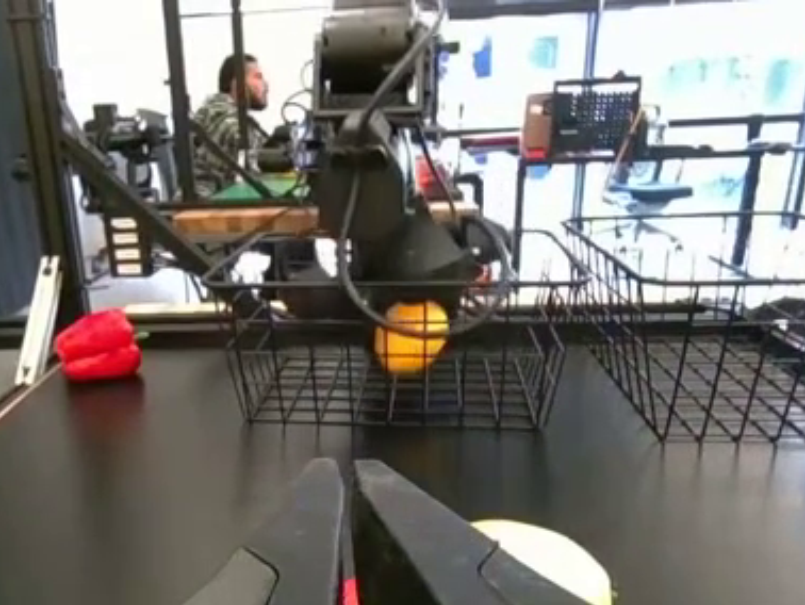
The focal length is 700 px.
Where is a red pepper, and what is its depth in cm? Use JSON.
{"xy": [94, 344], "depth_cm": 67.9}
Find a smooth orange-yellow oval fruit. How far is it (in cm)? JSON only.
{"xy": [407, 352], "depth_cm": 58.7}
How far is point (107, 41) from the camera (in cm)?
353.0
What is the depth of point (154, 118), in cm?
223.8
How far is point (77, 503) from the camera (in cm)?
47.4
